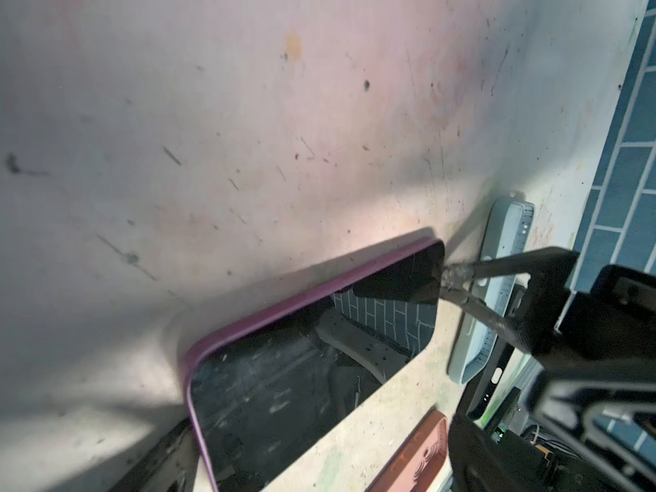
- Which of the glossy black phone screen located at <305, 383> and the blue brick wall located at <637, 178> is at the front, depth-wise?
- The glossy black phone screen
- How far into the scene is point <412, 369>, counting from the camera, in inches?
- 7.6 in
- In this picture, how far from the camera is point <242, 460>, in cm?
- 10.2 cm
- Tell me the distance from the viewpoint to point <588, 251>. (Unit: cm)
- 51.7 cm
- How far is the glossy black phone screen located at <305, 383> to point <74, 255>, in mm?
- 90 mm
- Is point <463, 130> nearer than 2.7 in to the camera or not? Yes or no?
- No
